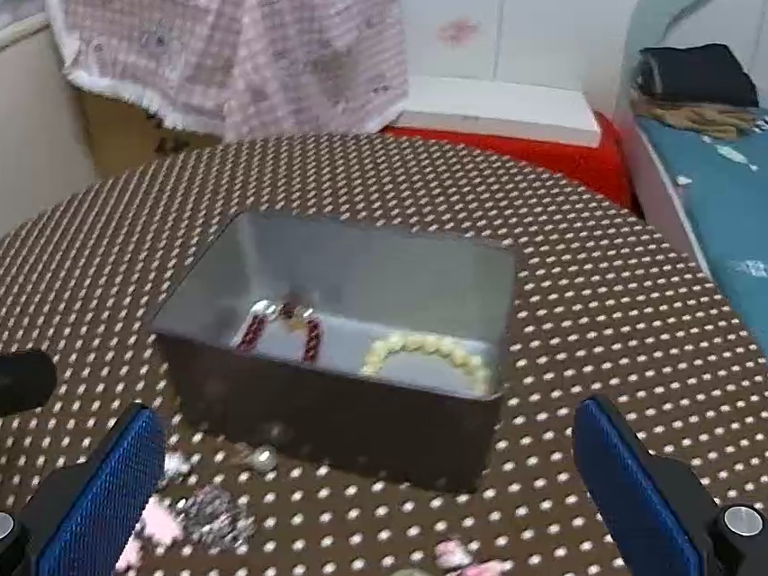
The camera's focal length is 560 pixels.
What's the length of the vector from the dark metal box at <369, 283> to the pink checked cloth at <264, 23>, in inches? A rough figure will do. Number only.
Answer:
29
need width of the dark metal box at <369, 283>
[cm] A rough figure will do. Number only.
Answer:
11
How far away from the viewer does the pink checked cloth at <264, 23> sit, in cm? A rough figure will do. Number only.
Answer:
86
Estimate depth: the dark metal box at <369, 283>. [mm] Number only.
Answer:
290
